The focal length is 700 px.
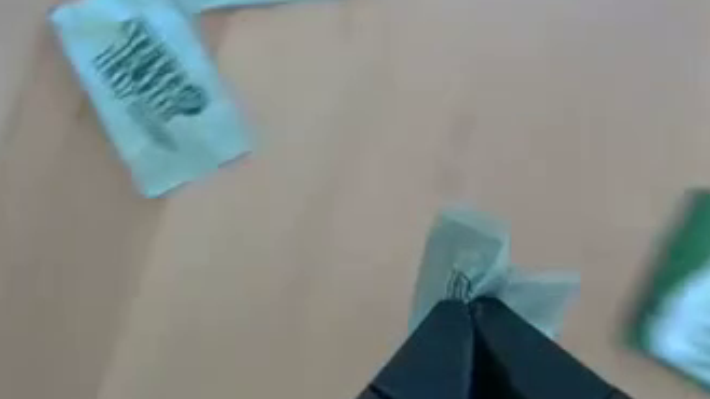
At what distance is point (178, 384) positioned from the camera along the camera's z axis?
0.188 m

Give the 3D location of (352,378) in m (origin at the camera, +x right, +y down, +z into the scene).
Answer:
(0.000, 0.049, 0.192)

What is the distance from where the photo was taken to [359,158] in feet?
0.663

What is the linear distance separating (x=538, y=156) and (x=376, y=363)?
7.7 cm

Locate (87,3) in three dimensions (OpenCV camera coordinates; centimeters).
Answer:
(-7.6, -5.6, 20.2)

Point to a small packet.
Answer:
(465,259)

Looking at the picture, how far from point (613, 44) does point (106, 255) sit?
0.162 metres

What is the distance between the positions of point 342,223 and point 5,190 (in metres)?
0.092

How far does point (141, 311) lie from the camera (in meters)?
0.191

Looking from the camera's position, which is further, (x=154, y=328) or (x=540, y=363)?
(x=154, y=328)

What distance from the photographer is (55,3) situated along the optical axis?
203 mm

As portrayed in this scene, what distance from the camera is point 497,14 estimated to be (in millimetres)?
212

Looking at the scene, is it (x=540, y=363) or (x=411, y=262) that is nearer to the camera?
(x=540, y=363)

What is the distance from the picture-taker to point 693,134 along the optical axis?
210 mm

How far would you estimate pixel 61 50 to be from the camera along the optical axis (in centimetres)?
20.0

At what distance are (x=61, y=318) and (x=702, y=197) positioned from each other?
0.612 ft

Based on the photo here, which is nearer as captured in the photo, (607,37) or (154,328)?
(154,328)

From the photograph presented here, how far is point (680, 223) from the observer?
0.204 m
